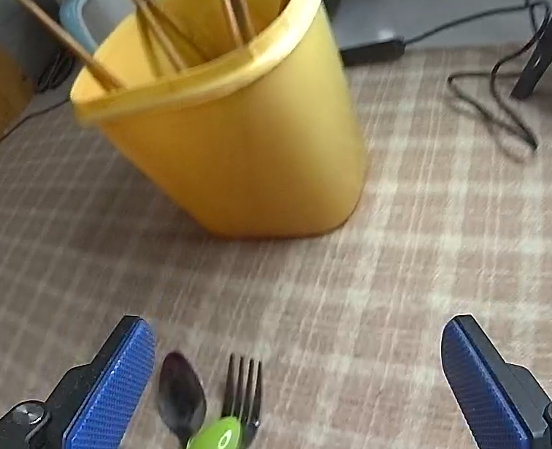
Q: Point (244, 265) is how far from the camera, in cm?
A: Approx. 29.7 cm.
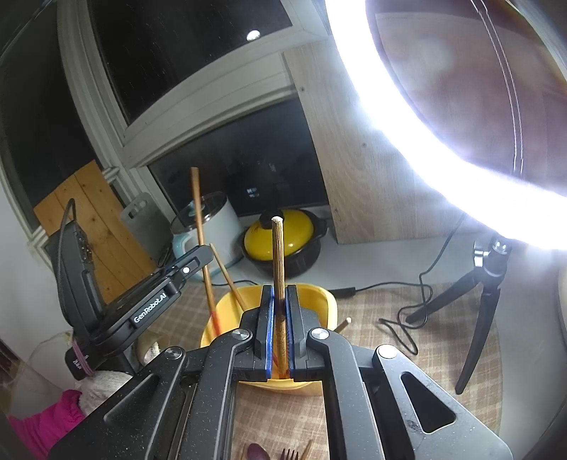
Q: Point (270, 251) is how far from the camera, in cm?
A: Approx. 40.0 cm.
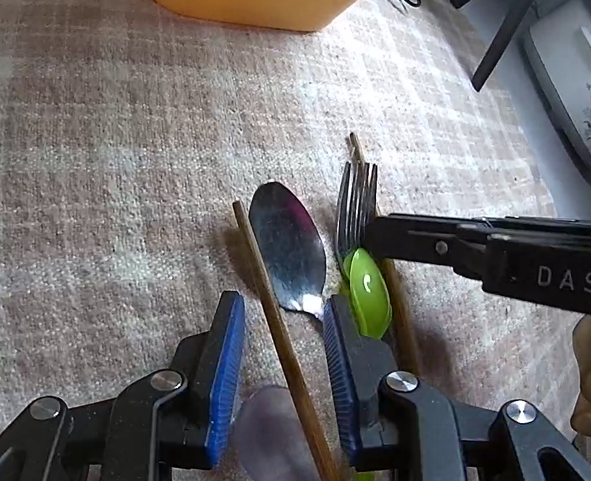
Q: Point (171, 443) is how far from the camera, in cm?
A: Approx. 6.9 cm.
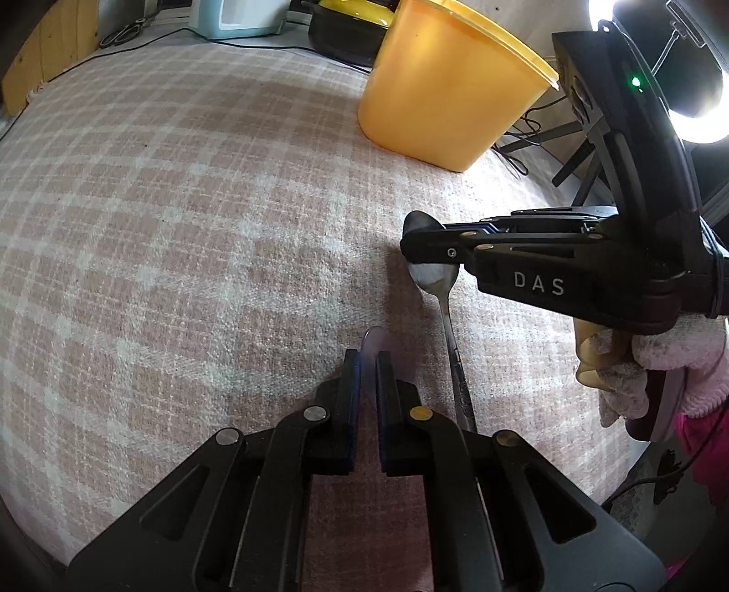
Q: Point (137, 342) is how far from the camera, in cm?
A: Approx. 9.7 cm.
